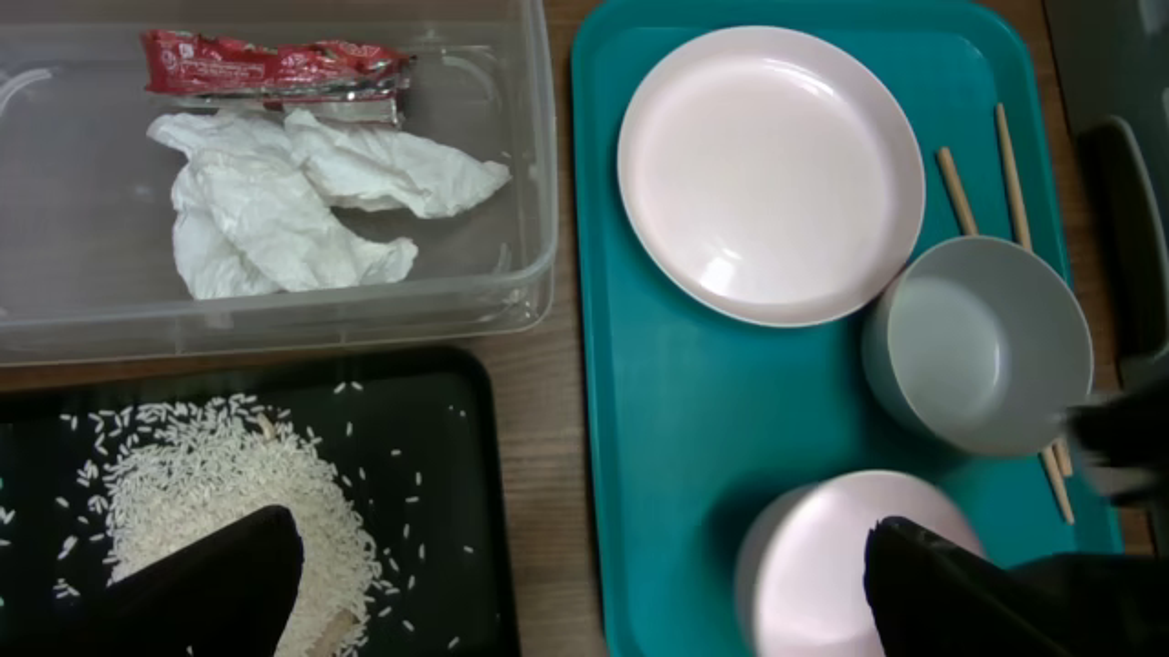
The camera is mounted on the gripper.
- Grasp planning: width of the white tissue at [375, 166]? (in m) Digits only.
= 0.041
